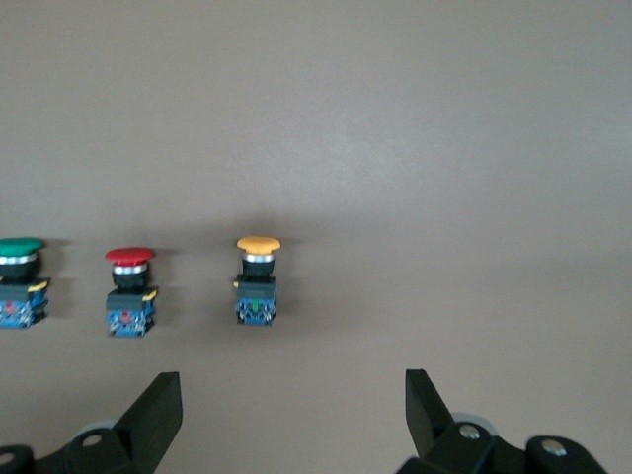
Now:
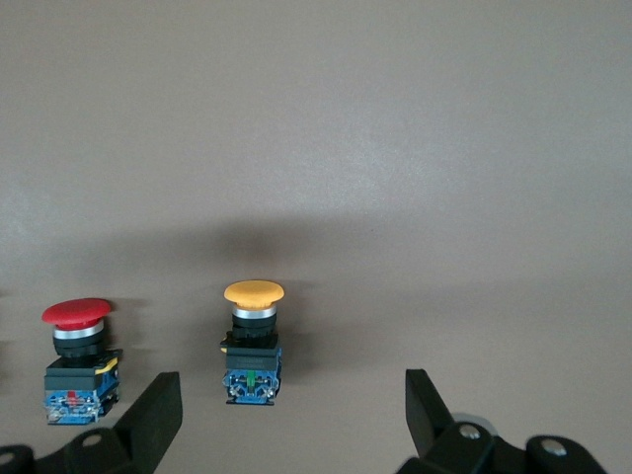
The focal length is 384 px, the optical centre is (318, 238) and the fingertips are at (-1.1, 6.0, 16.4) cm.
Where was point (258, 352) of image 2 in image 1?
[261, 286]
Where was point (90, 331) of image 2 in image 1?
[138, 269]
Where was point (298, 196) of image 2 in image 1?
[293, 175]
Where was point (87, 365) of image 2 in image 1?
[137, 293]
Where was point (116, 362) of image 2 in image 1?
[155, 295]
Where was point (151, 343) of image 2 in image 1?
[180, 281]
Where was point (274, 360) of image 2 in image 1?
[272, 293]
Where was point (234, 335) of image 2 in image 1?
[243, 274]
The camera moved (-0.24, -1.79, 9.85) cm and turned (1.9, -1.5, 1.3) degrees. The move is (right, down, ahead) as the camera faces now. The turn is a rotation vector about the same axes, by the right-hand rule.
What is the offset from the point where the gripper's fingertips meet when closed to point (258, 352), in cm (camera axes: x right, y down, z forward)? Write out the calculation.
Match in image 1: (261, 286)
Lens distortion: small
Without the rotation = (261, 286) rotated by (-1.9, 1.5, -1.3) degrees = (272, 300)
Parallax in y = 300 - 352 = -52 px
Pixels from centre = 300 - 238 = 62 px
Depth = (focal length * move down - pixels from centre * move ahead) / parallax = (384 * (-1.79) - 62 * 9.85) / (-52) = (-687.36 - 610.7) / (-52) = -1298.06 / (-52) = 25.0 cm
Right of the camera = (x - centre x) * depth / focal length = (258 - 318) * 25.0 / 384 = -3.9 cm
Down from the camera = (y - centre y) * depth / focal length = (352 - 238) * 25.0 / 384 = 7.4 cm
From the fingertips = (right, down, depth) - fingertips = (-3.9, 7.4, 25.0) - (-1.1, 6.0, 16.4) = (-2.8, 1.4, 8.6) cm
If I closed now, would that point be between the fingertips? no
